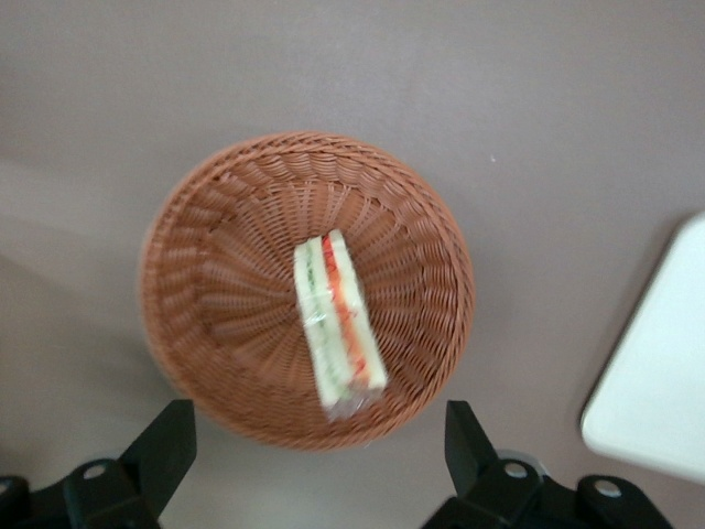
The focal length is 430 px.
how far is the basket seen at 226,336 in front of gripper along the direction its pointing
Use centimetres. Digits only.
25.8
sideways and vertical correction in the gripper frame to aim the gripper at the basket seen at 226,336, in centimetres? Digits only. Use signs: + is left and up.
[11.5, -5.7]
